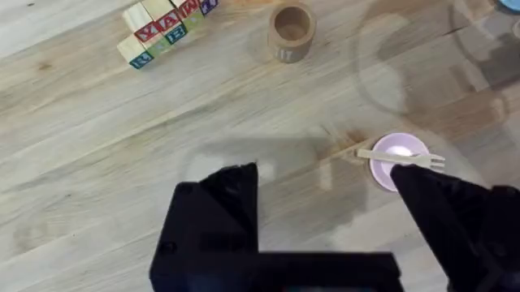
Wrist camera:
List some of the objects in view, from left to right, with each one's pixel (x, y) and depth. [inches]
1. wooden letter block: [131, 49]; 15.7 in
2. wooden letter block: [136, 17]; 14.5 in
3. wooden letter block: [158, 45]; 16.0 in
4. wooden letter block: [167, 18]; 14.9 in
5. wooden letter block: [194, 19]; 16.2 in
6. wooden cup: [292, 24]; 15.6 in
7. pink bowl: [399, 143]; 15.7 in
8. wooden fork: [433, 161]; 15.8 in

